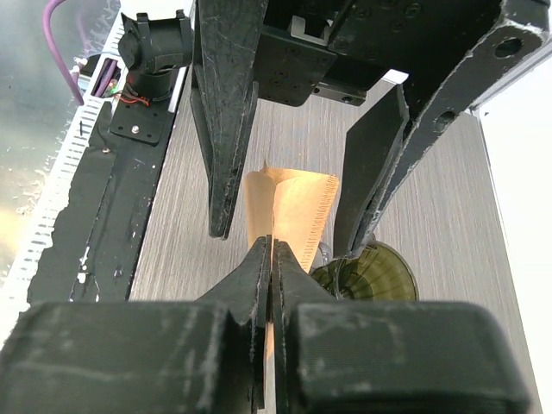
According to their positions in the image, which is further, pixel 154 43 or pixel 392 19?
pixel 154 43

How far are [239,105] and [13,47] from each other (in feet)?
1.779

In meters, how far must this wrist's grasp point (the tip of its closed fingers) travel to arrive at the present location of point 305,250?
0.021

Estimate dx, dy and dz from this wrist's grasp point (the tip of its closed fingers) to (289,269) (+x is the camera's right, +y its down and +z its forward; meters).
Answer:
(0.007, 0.002, -0.044)

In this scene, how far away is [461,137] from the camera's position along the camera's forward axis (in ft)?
2.611

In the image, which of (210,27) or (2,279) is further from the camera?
(2,279)

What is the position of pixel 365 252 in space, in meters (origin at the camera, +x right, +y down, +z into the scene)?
(0.099, 0.051, 0.380)

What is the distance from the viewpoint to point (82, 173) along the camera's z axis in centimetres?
44.7

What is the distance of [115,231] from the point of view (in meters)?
0.435

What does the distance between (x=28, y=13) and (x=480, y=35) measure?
2.104 ft

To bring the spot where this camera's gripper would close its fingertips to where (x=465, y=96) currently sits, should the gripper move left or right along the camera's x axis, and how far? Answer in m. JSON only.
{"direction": "right", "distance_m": 0.074}

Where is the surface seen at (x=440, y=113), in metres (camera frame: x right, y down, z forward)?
(0.064, -0.037, 0.131)

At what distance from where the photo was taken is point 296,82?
0.166 m

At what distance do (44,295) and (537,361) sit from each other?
0.800 meters

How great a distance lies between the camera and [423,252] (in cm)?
61.7

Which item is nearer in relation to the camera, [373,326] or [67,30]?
[373,326]

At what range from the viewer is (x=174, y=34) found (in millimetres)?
417

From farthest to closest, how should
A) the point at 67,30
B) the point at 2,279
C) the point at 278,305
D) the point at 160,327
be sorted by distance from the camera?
1. the point at 67,30
2. the point at 2,279
3. the point at 278,305
4. the point at 160,327

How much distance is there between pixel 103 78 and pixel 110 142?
4.58 inches

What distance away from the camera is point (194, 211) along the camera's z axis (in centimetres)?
48.6

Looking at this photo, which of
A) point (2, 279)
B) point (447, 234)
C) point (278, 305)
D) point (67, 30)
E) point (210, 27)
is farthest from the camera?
point (447, 234)

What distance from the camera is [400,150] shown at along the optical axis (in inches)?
5.58

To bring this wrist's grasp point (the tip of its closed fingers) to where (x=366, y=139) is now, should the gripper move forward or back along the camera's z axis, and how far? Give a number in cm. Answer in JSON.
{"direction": "forward", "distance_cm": 1.9}

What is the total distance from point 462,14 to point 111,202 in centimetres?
44.2

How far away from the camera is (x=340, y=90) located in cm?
18.1

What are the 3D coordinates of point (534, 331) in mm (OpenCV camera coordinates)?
(488, 238, 635)

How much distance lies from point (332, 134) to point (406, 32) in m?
0.525
